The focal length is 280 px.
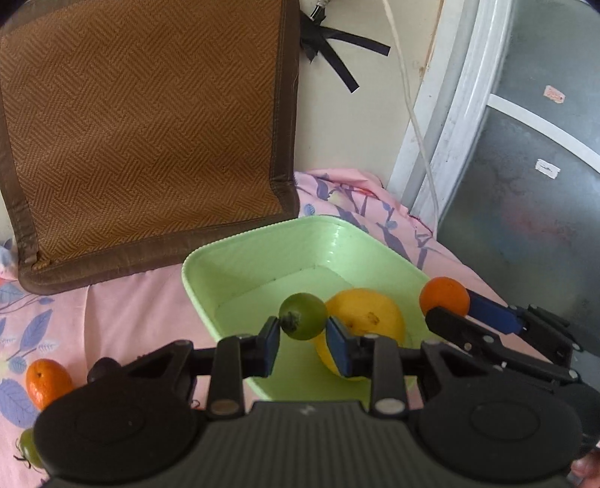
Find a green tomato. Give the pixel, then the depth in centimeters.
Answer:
(303, 315), 14.5 centimeters

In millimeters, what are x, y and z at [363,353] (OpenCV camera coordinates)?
(23, 38, 105)

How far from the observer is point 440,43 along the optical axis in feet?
1.15

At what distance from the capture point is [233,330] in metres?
0.22

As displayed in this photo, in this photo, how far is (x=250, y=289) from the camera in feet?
0.83

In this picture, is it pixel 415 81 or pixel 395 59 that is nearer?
pixel 395 59

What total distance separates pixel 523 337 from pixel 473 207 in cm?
33.2

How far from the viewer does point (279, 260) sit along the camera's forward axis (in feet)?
0.87

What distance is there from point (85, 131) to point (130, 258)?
150mm

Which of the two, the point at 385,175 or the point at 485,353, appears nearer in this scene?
the point at 485,353

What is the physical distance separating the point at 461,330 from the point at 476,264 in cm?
36.8

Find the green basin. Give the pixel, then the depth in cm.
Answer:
(210, 285), 21.8 cm

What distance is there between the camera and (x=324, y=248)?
0.29 m

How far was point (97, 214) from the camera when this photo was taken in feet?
0.85

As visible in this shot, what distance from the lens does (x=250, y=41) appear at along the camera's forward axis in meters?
0.23

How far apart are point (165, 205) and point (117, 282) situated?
0.374 feet

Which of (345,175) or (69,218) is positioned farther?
(345,175)

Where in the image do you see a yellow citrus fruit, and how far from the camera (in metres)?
[369, 319], 0.169 metres

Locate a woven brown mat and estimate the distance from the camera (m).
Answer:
(143, 123), 0.235 m

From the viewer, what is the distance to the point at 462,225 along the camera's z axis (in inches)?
17.92

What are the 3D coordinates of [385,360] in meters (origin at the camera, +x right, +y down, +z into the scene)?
(0.025, 0.033, 0.083)
